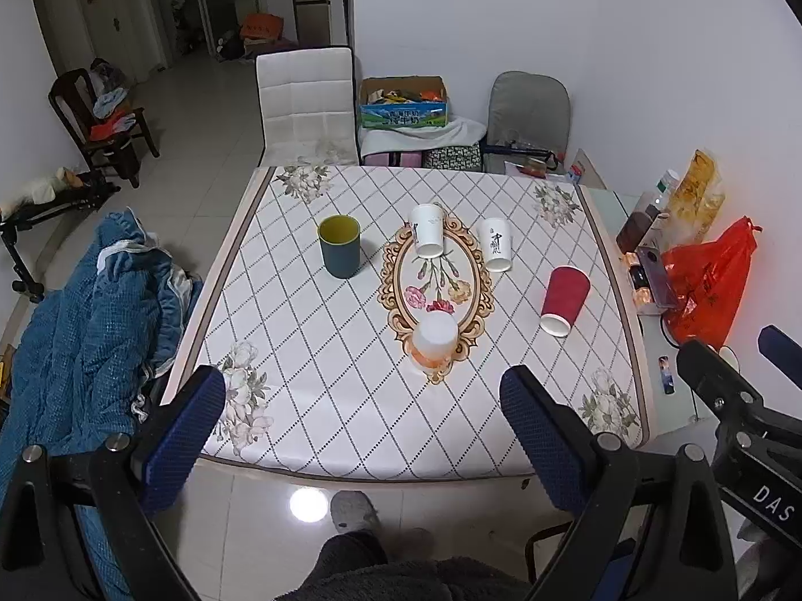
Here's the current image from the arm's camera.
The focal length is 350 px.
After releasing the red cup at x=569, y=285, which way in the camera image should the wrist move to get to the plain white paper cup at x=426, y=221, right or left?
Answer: left
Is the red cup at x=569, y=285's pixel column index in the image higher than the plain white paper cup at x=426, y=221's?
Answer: yes
